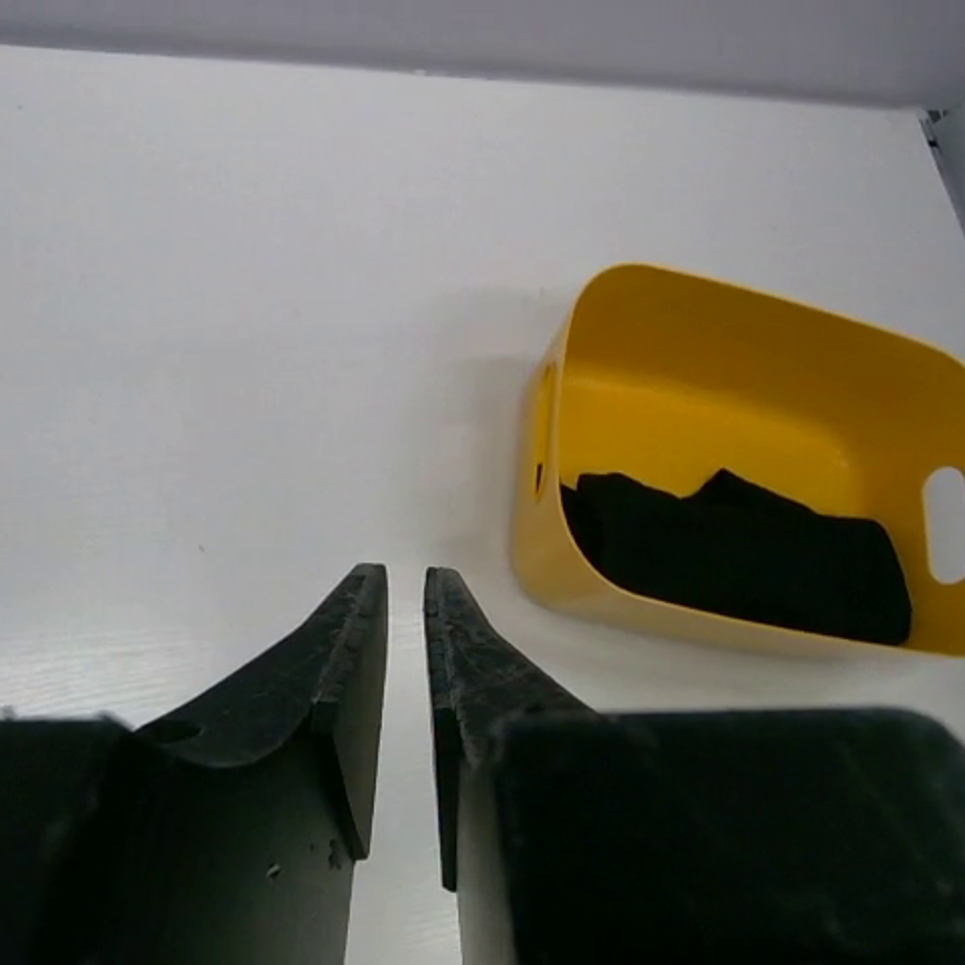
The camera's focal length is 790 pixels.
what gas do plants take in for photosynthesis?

carbon dioxide

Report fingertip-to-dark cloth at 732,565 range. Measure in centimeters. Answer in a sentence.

Measured from the fingertips, the dark cloth at 732,565 is 41.6 cm away.

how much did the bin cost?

can't tell from a photo

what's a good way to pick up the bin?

hold it by the handle cutouts

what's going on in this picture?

a black two-fingered gripper is over a white surface, next to a yellow bin with some black fabric-like material inside.

